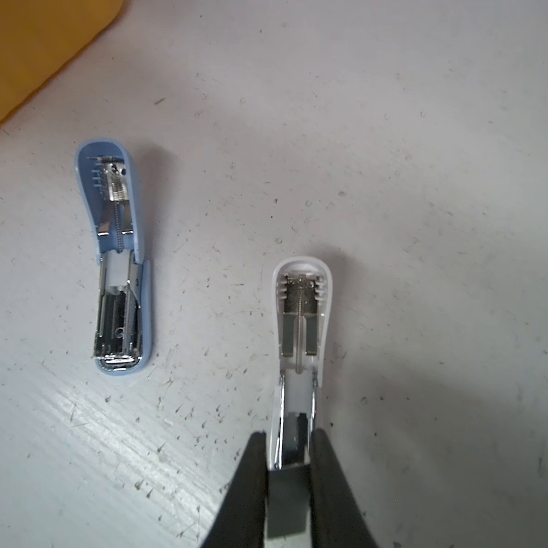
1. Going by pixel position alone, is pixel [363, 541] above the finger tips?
No.
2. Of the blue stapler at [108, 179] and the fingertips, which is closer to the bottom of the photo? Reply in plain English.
The fingertips are nearer the bottom of the photo than the blue stapler at [108, 179].
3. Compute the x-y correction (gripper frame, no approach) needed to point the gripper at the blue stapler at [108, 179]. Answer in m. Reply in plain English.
In the gripper frame, pointing the fingers straight at the blue stapler at [108, 179] calls for a shift of 0.091 metres to the left and 0.054 metres up.
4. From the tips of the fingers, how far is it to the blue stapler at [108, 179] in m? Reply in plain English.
The blue stapler at [108, 179] lies roughly 0.147 metres from the fingertips.
